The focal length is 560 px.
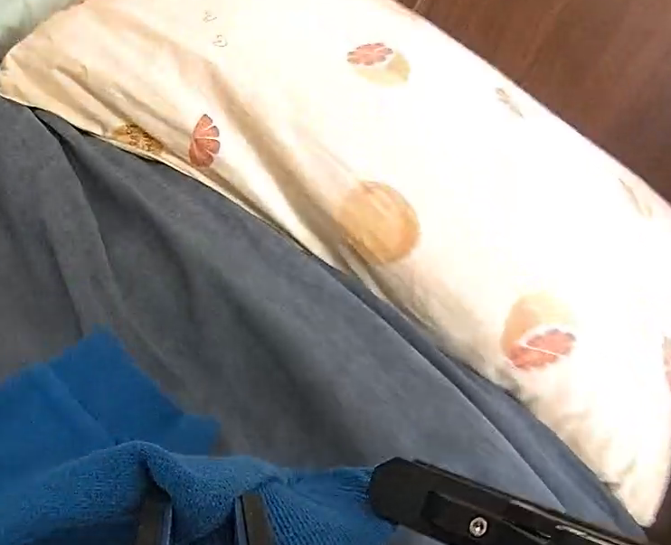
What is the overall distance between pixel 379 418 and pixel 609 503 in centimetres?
18.7

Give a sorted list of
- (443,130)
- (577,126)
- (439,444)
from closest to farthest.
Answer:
1. (439,444)
2. (443,130)
3. (577,126)

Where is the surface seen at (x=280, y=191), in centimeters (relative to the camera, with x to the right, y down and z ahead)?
(-3.6, -5.6, 37.9)

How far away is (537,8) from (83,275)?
53.7cm

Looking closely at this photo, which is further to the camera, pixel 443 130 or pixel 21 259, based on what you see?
pixel 443 130

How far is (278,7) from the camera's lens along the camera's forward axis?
15.99 inches

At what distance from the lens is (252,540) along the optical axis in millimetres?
92

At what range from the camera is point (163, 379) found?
262 millimetres

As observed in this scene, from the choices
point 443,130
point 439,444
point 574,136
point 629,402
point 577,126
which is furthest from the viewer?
point 577,126

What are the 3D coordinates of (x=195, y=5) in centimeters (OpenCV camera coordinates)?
(-9.6, -21.3, 39.2)

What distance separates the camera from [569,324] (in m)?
0.346

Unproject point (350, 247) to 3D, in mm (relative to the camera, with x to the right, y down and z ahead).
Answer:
(10, -17, 366)

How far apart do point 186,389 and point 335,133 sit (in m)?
0.198

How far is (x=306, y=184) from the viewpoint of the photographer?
0.367m

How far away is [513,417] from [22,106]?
0.408 metres

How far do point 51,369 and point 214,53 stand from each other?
0.836ft

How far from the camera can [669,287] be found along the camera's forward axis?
0.421 meters

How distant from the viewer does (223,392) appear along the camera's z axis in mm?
269

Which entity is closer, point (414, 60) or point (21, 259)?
point (21, 259)

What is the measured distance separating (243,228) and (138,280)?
0.271ft

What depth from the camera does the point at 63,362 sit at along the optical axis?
0.795 feet

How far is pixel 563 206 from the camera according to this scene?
399 mm

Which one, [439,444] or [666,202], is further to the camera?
[666,202]
